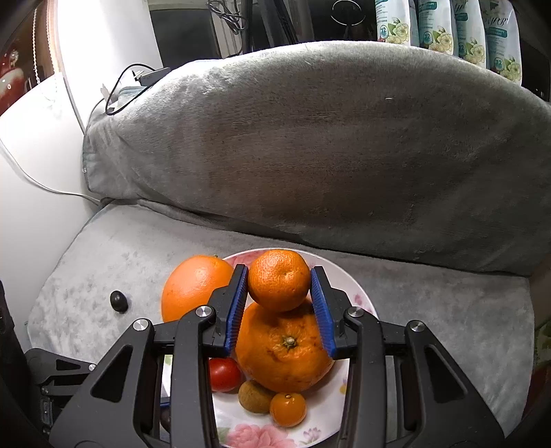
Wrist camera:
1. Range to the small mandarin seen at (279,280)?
10.7 cm
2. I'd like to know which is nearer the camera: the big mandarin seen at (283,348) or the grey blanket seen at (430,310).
the big mandarin
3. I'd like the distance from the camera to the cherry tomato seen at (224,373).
12.2 cm
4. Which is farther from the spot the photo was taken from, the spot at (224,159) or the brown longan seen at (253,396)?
the spot at (224,159)
